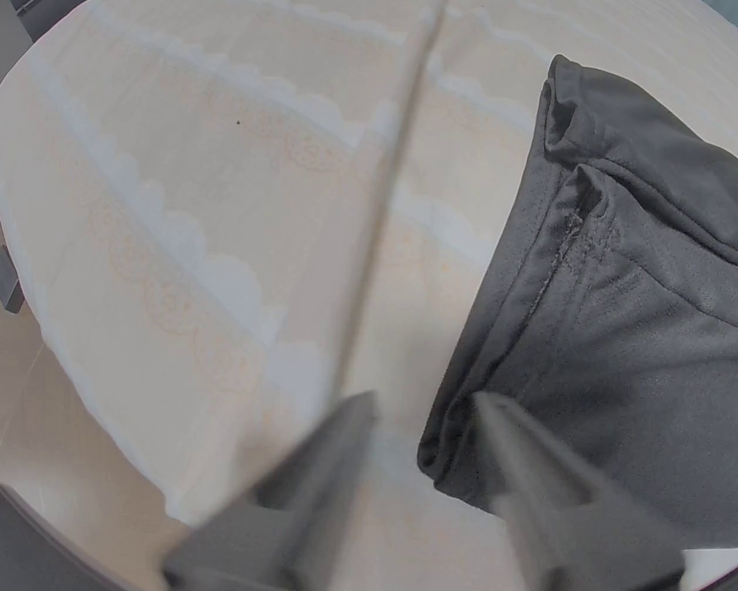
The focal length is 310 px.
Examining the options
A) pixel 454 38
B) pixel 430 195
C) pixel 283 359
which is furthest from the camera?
pixel 454 38

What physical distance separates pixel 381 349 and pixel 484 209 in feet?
0.22

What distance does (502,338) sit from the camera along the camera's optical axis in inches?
4.65

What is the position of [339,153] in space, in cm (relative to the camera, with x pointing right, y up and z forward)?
(-1.3, 5.6, 11.4)

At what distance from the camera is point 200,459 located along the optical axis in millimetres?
84

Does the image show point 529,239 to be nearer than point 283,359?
No

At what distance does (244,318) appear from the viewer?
0.10 metres

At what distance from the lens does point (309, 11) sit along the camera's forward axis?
0.15m

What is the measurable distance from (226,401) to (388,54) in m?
0.17

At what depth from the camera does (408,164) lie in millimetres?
115

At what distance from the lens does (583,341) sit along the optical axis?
0.381ft

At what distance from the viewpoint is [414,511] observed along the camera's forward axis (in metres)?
0.08

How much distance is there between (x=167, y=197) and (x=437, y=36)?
0.17 meters

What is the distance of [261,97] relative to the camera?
12.6cm

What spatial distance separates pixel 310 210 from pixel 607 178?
0.441 feet

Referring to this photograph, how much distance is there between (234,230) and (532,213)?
115 millimetres

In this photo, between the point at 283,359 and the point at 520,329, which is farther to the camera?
the point at 520,329

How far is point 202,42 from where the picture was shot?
0.15 metres

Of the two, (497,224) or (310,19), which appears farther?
(310,19)

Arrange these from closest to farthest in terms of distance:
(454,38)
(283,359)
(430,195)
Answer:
(283,359)
(430,195)
(454,38)

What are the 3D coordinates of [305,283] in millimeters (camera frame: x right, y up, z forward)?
(-20, 3, 98)

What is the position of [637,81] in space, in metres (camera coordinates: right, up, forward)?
(0.195, 0.154, 0.134)

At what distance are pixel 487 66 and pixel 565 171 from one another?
8.4cm
